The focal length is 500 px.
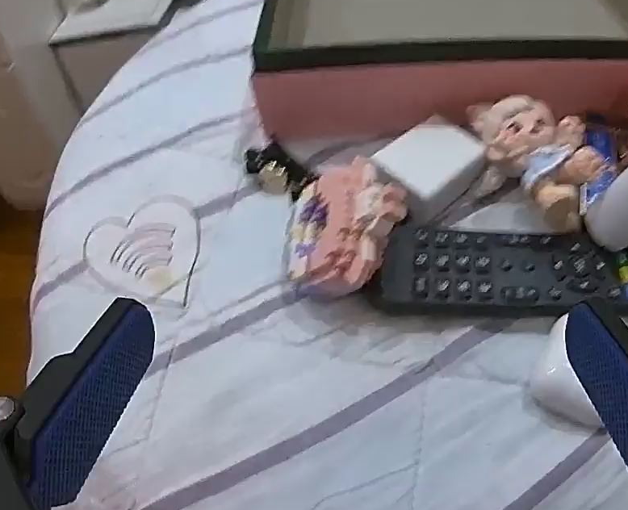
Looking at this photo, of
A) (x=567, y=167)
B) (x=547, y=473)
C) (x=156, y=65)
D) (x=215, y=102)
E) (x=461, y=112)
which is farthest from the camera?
(x=156, y=65)

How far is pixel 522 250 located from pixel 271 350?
0.383ft

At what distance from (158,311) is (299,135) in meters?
0.125

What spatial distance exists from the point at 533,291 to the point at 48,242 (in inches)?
9.75

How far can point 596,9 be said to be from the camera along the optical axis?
32.0cm

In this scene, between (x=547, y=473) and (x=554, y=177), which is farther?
(x=554, y=177)

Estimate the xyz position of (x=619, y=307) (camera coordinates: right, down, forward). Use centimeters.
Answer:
(13.0, 2.8, 18.6)

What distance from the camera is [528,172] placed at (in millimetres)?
210

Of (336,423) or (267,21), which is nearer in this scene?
(336,423)

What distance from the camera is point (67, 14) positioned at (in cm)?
99.9

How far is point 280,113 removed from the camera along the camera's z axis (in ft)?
0.860

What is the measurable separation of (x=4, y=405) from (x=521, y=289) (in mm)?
186

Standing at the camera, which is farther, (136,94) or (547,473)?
(136,94)

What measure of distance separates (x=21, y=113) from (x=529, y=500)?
1161 millimetres

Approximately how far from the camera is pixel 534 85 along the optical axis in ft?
0.776

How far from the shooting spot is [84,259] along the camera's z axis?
241mm

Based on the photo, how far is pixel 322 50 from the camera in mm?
231

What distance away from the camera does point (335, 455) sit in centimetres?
17.8

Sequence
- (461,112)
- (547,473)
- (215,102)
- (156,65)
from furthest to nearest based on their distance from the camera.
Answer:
(156,65) → (215,102) → (461,112) → (547,473)

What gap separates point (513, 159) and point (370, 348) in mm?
106

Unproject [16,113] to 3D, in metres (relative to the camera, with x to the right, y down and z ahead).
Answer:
(-0.687, -0.286, 0.957)

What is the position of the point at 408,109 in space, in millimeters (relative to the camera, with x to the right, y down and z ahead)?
(51, -77, 255)

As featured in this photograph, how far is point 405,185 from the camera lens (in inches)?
8.86
